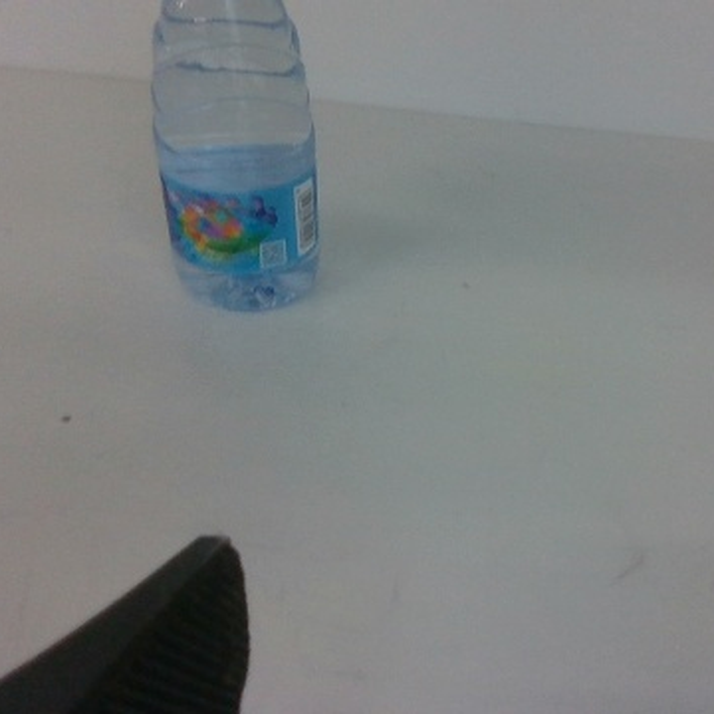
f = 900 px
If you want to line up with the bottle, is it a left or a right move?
Left for the bottle.
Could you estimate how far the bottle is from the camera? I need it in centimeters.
Roughly 35.9cm from the viewpoint.
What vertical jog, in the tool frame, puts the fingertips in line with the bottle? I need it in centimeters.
Go 2.9cm up.
